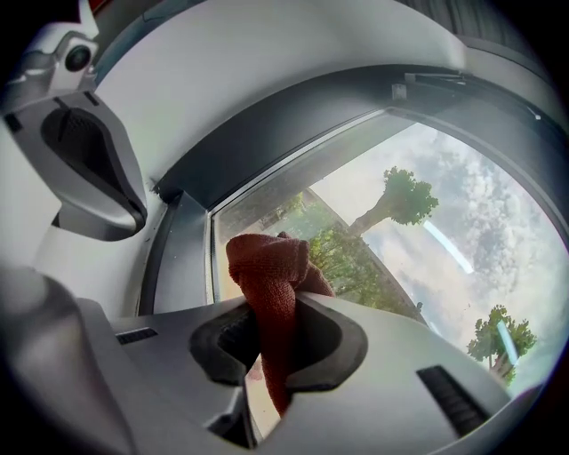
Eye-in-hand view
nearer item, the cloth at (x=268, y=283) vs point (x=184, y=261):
the cloth at (x=268, y=283)
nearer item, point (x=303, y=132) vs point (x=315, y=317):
point (x=315, y=317)
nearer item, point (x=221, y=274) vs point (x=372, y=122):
point (x=221, y=274)
